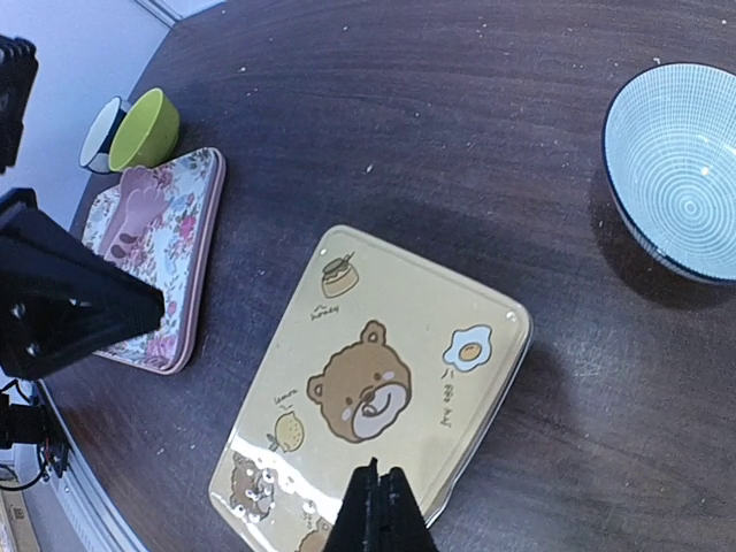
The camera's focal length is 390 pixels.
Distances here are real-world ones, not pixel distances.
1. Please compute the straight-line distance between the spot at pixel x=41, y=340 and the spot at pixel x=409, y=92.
28.2 cm
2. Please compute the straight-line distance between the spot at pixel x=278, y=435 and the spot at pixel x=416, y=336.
9.1 cm
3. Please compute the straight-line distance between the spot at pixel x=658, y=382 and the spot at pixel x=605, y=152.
11.8 cm
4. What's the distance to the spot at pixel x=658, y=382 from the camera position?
It's roughly 15.8 cm from the lens.
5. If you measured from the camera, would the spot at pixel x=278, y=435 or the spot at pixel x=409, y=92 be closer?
The nearer one is the spot at pixel x=278, y=435.
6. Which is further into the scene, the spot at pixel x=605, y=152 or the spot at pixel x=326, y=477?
The spot at pixel x=326, y=477 sits farther back.
